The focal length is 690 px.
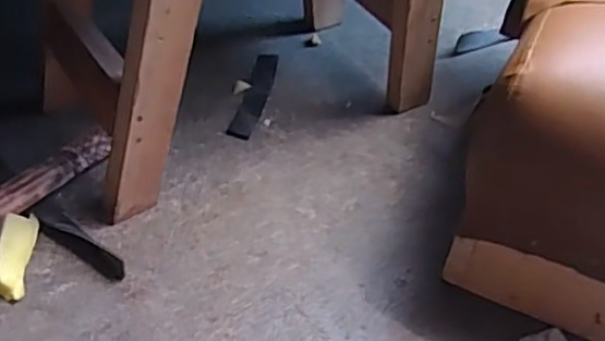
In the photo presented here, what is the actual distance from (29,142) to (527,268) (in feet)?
1.839

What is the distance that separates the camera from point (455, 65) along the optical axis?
3.307ft

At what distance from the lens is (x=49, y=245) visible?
707mm

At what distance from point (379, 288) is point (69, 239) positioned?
0.332m

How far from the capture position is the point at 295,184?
2.650ft

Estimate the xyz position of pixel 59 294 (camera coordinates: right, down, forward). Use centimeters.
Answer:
(-24.4, 12.5, 66.7)

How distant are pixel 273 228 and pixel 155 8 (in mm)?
274

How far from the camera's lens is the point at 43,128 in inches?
32.22

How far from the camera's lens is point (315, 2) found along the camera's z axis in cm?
100.1

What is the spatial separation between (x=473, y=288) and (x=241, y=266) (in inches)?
9.35

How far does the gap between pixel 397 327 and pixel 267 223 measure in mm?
180

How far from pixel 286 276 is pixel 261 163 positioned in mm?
166

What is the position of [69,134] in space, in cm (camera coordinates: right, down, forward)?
(-28.7, -4.4, 83.2)

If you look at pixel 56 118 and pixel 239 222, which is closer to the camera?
pixel 239 222

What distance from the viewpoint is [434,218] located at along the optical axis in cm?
79.3

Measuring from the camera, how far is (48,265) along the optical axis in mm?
689

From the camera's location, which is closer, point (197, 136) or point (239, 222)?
point (239, 222)

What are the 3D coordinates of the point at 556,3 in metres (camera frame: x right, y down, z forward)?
(0.218, -0.142, 0.638)

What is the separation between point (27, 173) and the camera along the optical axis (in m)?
0.739

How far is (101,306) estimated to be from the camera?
0.663 metres
